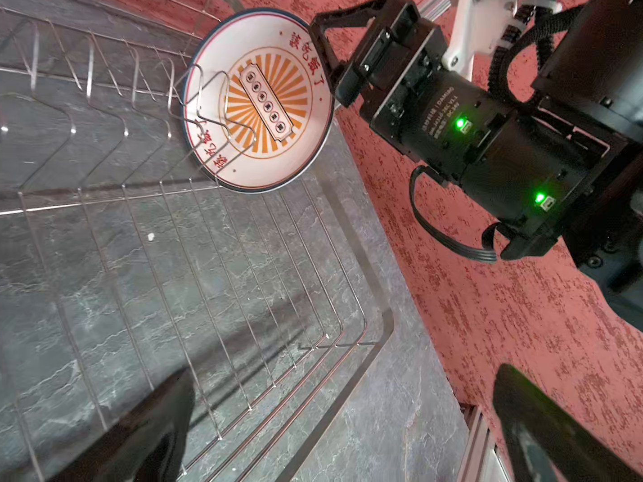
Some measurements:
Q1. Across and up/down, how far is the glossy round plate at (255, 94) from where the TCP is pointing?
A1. Left 3.7 inches / up 1.7 inches

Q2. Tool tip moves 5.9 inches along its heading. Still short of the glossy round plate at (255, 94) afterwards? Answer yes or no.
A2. Yes

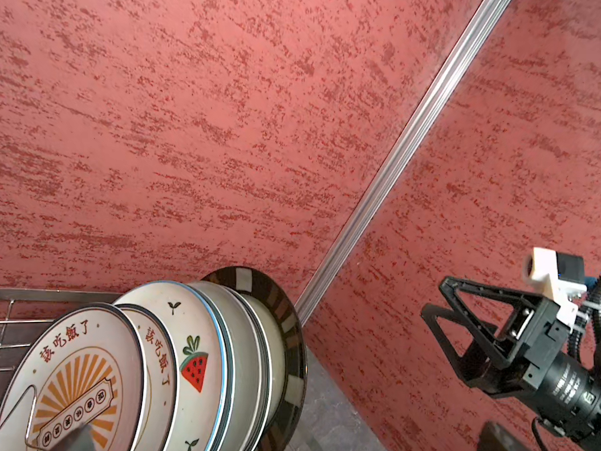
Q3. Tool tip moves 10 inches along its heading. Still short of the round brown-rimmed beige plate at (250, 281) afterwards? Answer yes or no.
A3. Yes

